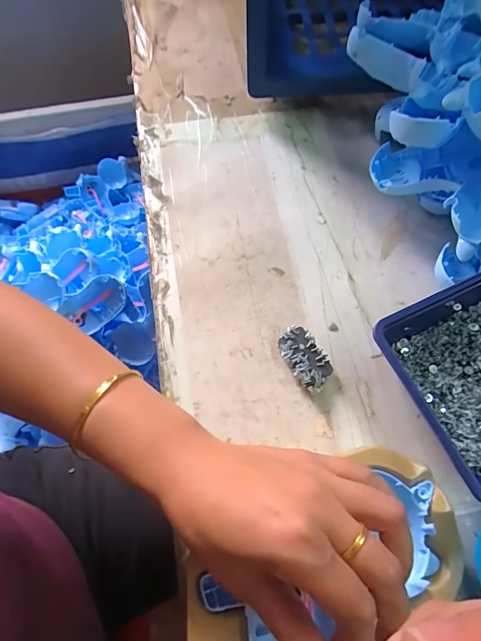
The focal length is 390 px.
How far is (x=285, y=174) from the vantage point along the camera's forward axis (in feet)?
1.478

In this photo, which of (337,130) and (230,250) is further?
(337,130)

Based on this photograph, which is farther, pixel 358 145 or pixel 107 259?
pixel 107 259

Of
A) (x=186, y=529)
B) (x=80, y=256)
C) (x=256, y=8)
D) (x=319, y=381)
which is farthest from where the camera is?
(x=80, y=256)

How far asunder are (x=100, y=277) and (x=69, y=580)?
39.7 cm

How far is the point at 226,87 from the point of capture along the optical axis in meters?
0.517

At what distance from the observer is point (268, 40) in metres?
0.437

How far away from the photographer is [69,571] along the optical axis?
320 mm

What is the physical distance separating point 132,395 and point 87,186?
884 millimetres

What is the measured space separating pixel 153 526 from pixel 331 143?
0.476 metres

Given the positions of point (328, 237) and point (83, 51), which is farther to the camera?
point (83, 51)

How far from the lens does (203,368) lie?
0.347 meters

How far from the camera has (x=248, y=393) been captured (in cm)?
33.6

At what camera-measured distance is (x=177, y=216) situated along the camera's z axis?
16.67 inches

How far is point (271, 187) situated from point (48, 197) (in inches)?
35.13

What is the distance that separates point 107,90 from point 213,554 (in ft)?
3.306

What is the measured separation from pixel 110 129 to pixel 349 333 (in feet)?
2.974

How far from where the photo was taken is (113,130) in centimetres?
99.4

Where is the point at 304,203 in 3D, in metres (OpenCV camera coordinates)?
(0.070, -0.129, 0.431)

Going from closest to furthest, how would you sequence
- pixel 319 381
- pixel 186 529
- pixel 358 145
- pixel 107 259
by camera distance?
pixel 186 529 < pixel 319 381 < pixel 358 145 < pixel 107 259

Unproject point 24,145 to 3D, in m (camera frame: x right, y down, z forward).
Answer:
(-0.532, -0.431, 0.964)

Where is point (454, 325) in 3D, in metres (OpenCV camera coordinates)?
(0.182, 0.004, 0.331)

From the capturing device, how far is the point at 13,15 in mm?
548
